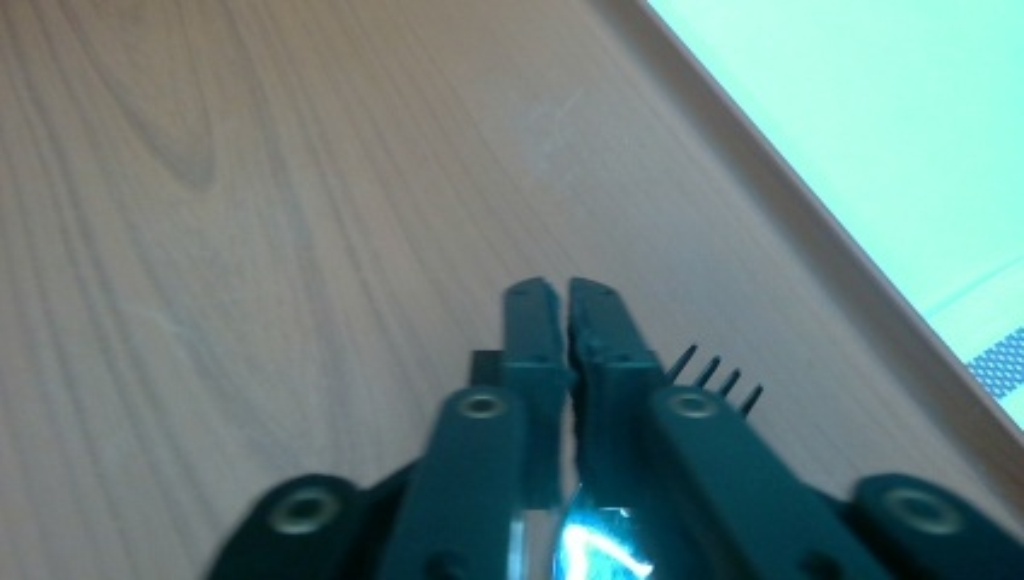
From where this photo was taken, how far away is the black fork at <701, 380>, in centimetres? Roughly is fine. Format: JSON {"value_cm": 14}
